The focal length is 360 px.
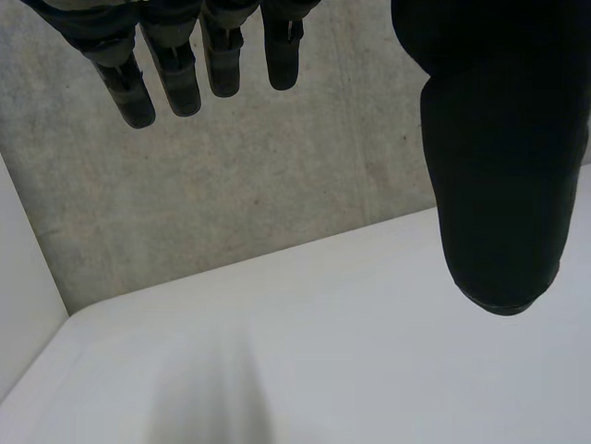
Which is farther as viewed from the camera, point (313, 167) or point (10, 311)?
point (313, 167)

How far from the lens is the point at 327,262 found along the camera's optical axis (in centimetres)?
59.3

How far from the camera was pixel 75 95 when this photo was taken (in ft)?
1.829

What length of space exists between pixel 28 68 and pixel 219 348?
50.2 cm

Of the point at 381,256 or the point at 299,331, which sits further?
the point at 381,256

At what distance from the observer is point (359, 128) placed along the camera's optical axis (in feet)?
2.225

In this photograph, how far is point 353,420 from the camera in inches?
11.24

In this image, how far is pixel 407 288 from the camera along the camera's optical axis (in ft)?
1.529

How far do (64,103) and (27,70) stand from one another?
0.062 meters

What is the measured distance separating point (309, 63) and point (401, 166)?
0.261 m

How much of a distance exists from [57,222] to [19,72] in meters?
0.230

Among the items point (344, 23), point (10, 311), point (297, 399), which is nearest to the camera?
point (297, 399)

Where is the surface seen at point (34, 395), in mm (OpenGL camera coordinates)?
(-289, -188, -397)

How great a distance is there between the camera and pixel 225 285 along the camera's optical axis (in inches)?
23.03

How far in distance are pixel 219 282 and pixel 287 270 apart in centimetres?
11.6

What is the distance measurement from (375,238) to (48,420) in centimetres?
51.4

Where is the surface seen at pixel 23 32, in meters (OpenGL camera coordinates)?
(-0.398, 0.281, -0.526)

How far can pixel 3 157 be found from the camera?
0.553m

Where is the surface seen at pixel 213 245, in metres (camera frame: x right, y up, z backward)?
(-0.150, -0.037, -0.661)

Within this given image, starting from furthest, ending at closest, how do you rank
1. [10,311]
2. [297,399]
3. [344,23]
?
1. [344,23]
2. [10,311]
3. [297,399]

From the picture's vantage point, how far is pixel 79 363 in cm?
44.2

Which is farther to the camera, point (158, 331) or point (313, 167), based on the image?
point (313, 167)

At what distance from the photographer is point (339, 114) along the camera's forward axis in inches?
26.10
